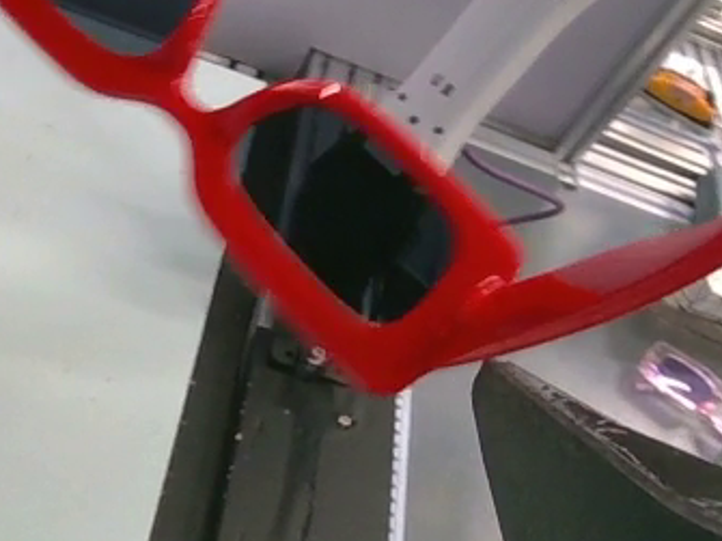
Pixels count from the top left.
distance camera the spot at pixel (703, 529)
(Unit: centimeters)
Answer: Estimated at 8.4 centimeters.
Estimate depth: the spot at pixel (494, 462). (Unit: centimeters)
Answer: Around 14.6 centimeters.
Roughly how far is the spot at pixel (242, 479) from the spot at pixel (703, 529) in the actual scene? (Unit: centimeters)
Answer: Approximately 50.9 centimeters.
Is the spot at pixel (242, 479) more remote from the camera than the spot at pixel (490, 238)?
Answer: Yes.
